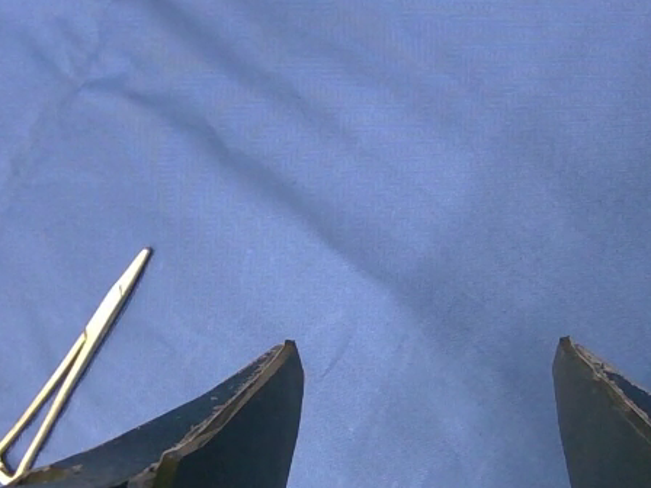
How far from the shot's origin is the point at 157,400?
0.253 m

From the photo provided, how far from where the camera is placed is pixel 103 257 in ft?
0.903

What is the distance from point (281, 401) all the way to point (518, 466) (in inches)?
3.98

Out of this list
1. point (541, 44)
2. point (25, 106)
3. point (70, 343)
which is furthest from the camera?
point (25, 106)

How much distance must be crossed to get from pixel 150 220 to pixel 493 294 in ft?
0.469

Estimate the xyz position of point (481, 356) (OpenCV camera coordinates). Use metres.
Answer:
(0.052, 0.037, 0.201)

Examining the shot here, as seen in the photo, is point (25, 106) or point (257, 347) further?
point (25, 106)

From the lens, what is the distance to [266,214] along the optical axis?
0.245 m

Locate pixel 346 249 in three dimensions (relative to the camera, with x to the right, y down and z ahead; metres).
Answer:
(0.008, 0.002, 0.229)

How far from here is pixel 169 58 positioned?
0.278m

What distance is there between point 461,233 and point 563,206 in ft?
0.115

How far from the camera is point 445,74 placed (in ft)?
0.734

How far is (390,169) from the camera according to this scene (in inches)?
8.93

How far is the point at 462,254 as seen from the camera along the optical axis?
0.688 ft

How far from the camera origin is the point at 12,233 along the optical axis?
0.981 feet

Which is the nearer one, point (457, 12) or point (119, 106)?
point (457, 12)

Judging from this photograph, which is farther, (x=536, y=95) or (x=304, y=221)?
(x=304, y=221)

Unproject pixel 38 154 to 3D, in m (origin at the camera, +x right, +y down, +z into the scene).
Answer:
(-0.122, -0.038, 0.300)

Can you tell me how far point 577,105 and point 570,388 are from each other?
0.114m

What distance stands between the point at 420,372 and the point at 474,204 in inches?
2.37

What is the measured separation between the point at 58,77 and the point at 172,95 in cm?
6.2

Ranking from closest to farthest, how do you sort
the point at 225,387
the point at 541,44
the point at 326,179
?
the point at 225,387
the point at 541,44
the point at 326,179

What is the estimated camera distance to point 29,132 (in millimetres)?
304
